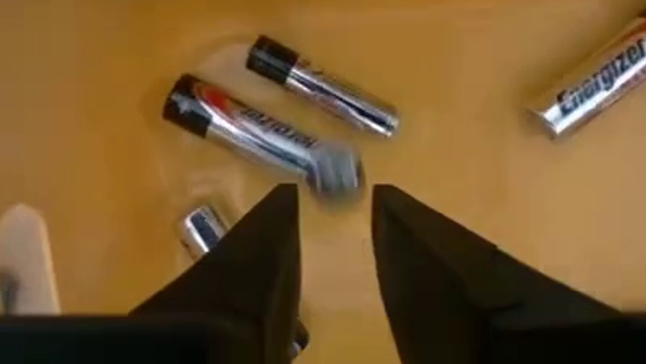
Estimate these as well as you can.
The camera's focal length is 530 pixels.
### The yellow tray @ (80, 4) is the target. Which way does the black-and-silver battery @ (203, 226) have to move in the image to reach it, right or left?
left

### For reaching the black-and-silver battery, does the yellow tray @ (80, 4) go up or down in the picture?
down

